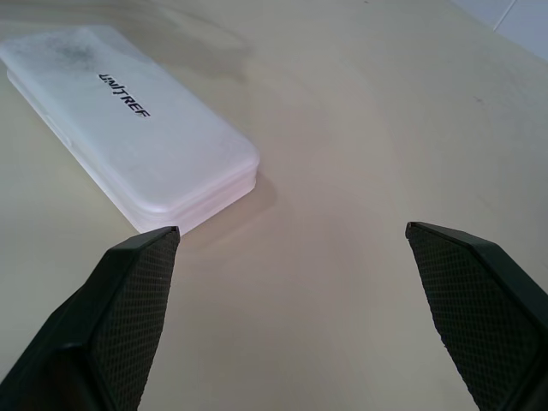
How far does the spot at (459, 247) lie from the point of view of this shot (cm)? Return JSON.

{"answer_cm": 7.5}

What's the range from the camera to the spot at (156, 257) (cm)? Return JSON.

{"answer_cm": 8.4}

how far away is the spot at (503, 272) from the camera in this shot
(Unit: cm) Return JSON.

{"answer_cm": 6.6}

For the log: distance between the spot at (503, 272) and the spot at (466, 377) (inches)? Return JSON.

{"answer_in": 1.0}

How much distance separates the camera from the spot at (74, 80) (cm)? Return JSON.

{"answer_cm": 18.6}

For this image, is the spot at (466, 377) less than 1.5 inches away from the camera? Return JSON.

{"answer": false}

